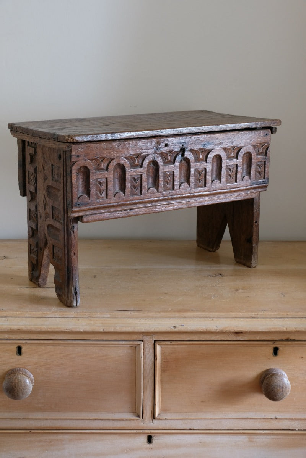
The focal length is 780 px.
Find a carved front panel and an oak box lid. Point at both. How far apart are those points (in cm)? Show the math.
Carved front panel: pixel (166, 168), depth ≈ 139.3 cm
Oak box lid: pixel (138, 126), depth ≈ 139.8 cm
Gap in the image plane ≈ 9.1 cm
Depth gap = 139.8 - 139.3 = 0.5 cm
Total distance = √(gap in the image plane² + depth gap²) = √(9.1² + 0.5²) = 9.1 cm
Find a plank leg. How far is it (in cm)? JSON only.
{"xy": [236, 227], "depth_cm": 161.1}
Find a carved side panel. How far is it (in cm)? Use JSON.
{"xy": [32, 210], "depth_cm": 145.8}
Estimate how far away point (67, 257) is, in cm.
136.1
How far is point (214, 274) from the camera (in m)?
1.567
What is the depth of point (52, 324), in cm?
134.5
